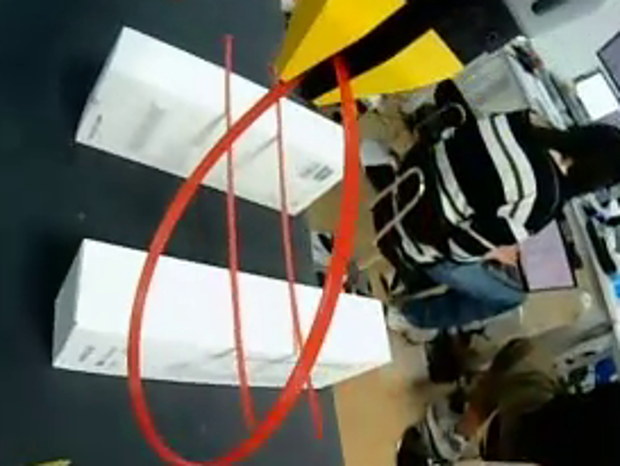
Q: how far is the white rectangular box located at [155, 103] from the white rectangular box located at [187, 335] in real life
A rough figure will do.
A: 22 centimeters.
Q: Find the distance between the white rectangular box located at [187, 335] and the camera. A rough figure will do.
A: 31 centimeters.
